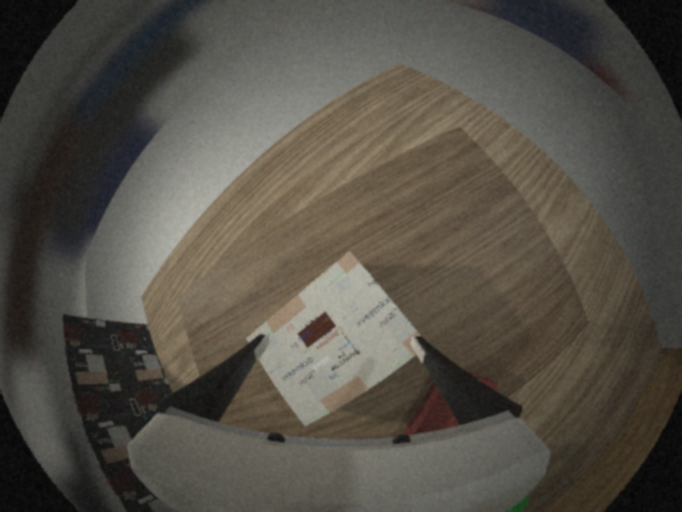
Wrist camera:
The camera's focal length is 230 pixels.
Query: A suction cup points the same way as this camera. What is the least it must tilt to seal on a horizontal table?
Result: approx. 21°
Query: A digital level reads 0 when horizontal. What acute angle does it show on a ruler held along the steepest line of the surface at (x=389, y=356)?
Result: approx. 0°
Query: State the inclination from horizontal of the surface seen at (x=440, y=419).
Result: approx. 0°
